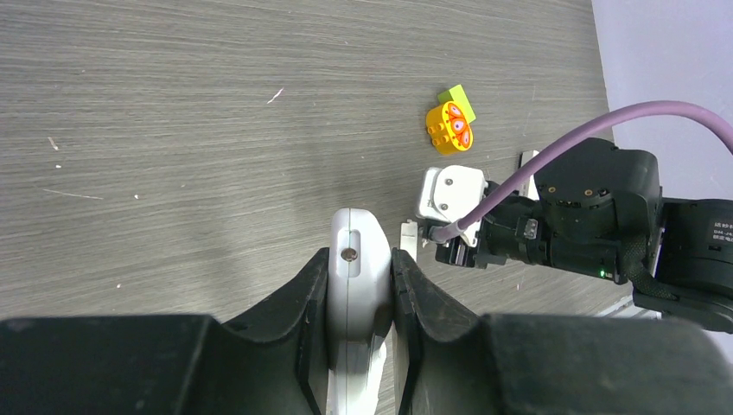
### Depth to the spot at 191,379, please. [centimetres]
roughly 3.5cm

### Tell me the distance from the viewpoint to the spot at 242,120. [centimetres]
roughly 35.8cm

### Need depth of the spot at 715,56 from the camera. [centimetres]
roughly 60.8cm

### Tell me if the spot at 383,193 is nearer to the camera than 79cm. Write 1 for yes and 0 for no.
1

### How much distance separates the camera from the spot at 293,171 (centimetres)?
roughly 38.0cm

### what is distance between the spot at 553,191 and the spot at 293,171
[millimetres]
roughly 241mm

